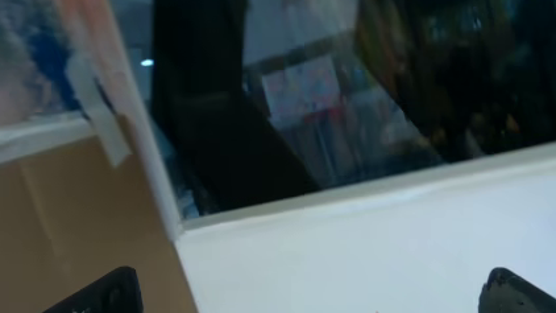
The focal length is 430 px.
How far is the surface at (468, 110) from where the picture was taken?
approximately 60.5 centimeters
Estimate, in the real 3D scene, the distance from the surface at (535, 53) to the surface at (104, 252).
approximately 69.2 centimeters
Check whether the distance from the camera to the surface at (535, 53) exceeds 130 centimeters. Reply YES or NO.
NO
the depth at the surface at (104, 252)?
approximately 67.6 centimeters
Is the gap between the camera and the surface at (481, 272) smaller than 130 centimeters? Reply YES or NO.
YES
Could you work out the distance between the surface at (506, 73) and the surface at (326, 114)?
approximately 27.2 centimeters
